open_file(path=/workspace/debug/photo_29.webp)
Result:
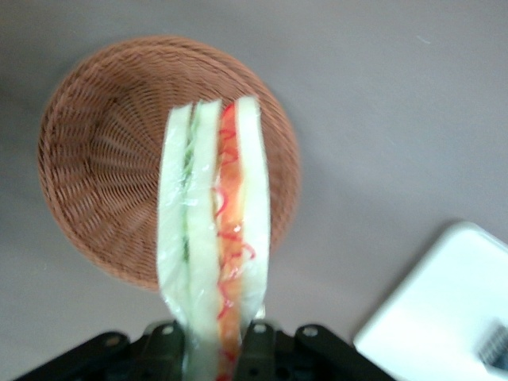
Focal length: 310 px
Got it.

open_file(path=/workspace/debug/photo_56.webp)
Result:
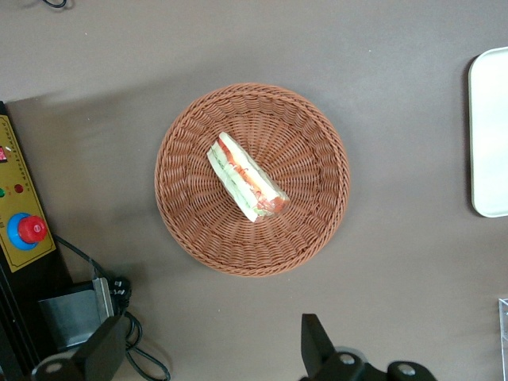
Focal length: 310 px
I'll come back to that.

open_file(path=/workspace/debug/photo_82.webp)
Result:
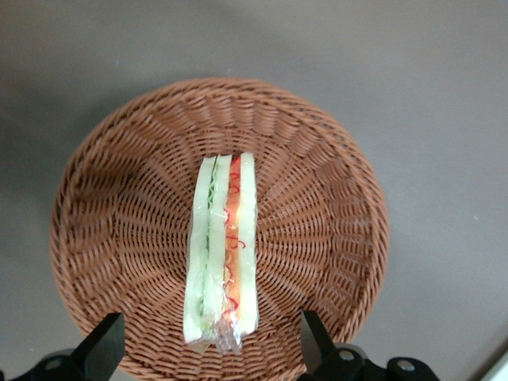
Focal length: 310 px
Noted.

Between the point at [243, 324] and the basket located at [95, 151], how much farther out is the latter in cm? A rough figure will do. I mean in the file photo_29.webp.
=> It's 26 centimetres farther away.
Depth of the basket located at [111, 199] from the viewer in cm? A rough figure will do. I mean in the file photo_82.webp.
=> I'd say 29 centimetres.
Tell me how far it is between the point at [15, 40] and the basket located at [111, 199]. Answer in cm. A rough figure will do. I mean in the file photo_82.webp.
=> Looks like 17 centimetres.
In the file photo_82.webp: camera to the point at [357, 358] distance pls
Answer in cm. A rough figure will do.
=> About 10 centimetres.
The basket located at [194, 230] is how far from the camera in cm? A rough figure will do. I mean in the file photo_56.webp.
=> About 50 centimetres from the camera.
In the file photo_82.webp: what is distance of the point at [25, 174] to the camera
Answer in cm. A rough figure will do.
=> It's 30 centimetres away.
